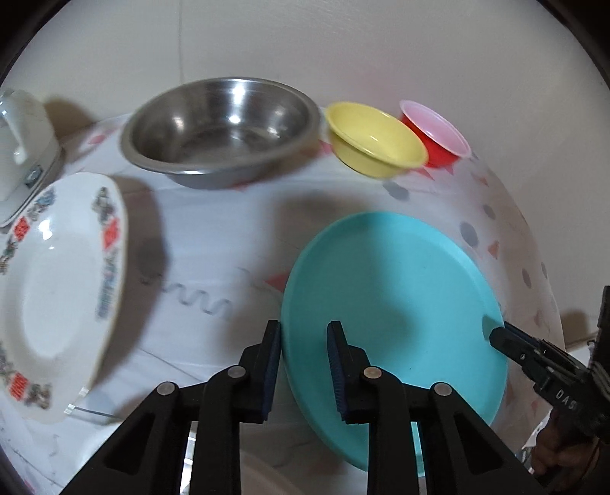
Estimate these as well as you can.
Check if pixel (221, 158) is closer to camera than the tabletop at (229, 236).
No

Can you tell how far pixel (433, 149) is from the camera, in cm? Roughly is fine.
~22 cm

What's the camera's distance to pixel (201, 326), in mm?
~132 mm

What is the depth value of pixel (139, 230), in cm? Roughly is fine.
~15 cm

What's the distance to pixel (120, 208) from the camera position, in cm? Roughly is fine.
~12 cm

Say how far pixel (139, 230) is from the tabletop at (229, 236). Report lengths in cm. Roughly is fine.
~8 cm

